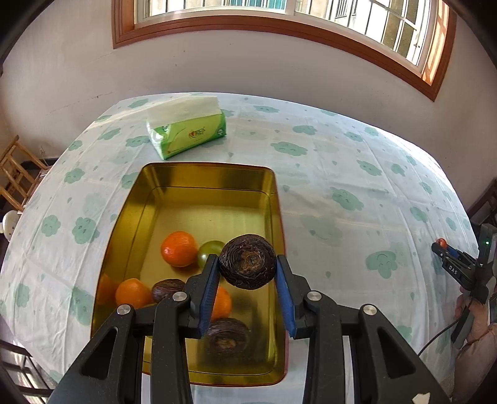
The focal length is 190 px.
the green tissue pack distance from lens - 28 cm
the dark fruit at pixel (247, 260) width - 3 cm
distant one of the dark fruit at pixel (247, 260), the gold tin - the gold tin
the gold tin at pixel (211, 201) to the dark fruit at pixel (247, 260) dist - 17 cm
